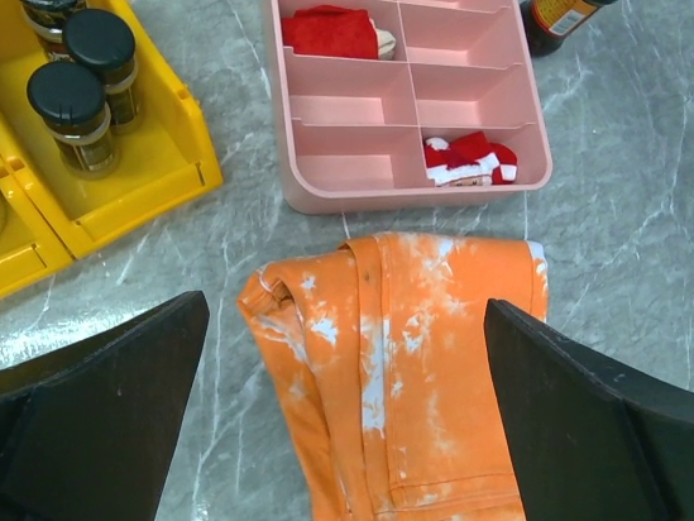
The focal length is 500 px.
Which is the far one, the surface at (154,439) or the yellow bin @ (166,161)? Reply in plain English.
I'd go with the yellow bin @ (166,161).
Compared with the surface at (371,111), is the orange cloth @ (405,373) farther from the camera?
no
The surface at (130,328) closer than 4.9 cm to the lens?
no
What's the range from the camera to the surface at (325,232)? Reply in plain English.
It's 44.4 cm away.
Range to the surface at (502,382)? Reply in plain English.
About 12.8 cm from the camera.
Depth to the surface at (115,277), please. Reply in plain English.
Looks like 38.6 cm.
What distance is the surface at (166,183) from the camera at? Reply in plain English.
The camera is 36.6 cm from the surface at (166,183).
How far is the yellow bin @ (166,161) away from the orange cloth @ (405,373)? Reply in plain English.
Roughly 26.4 cm.
